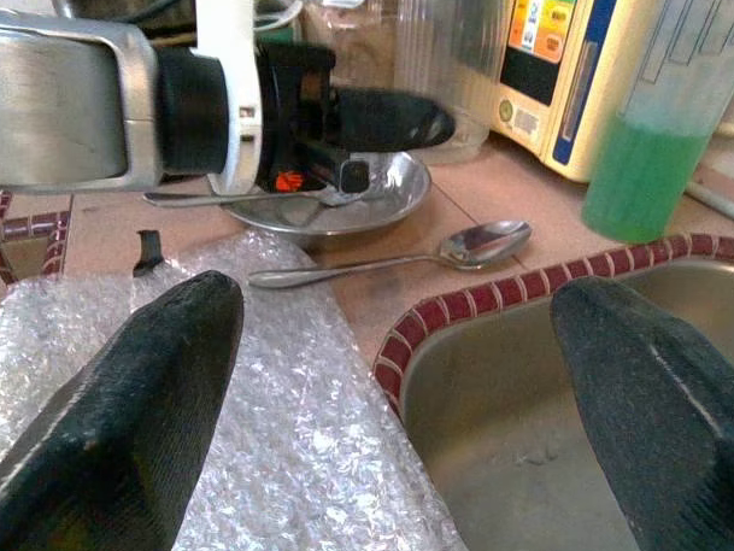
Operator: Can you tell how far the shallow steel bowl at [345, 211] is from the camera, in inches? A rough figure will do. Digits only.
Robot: 14
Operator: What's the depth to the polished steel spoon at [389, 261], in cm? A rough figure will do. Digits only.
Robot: 32
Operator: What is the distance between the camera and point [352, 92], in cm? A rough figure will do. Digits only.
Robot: 22
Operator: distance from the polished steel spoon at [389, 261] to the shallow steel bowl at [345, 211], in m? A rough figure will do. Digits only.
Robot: 0.07
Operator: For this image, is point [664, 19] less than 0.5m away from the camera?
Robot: Yes
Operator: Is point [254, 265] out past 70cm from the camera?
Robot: No
